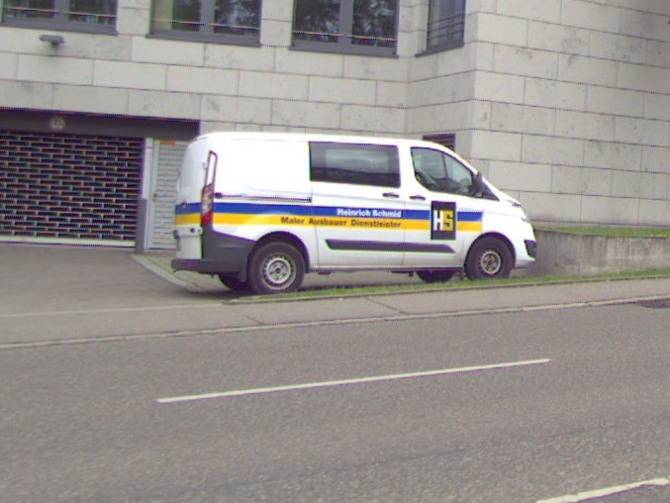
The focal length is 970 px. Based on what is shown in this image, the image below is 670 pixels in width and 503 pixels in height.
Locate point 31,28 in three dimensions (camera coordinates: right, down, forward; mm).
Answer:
(-5636, -4118, 19712)

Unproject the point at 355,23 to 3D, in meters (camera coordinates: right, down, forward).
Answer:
(0.46, -4.74, 21.15)

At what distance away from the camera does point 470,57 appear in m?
16.9

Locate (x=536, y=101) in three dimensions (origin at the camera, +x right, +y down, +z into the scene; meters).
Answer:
(3.66, -2.60, 17.39)

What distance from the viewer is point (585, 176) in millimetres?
17826

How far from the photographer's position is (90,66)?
19735mm

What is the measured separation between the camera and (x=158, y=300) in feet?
37.4

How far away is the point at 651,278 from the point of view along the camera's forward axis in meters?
12.5

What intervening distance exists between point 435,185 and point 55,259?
6.75 metres

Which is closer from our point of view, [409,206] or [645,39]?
[409,206]

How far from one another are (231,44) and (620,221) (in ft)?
27.4

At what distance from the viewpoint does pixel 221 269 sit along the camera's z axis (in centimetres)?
1385

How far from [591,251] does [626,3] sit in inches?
253

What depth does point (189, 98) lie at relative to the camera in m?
19.8

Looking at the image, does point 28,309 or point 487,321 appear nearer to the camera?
point 487,321

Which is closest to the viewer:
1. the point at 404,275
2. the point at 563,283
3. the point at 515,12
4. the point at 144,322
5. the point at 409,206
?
the point at 144,322

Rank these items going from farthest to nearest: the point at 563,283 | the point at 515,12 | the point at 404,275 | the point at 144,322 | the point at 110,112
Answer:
1. the point at 110,112
2. the point at 515,12
3. the point at 404,275
4. the point at 563,283
5. the point at 144,322

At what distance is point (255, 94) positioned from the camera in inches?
779

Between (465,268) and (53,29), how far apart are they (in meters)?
10.2

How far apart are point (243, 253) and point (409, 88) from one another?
26.7 ft

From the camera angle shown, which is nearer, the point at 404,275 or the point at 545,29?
the point at 404,275

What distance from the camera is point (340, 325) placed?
982 cm

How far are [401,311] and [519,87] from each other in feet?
26.0
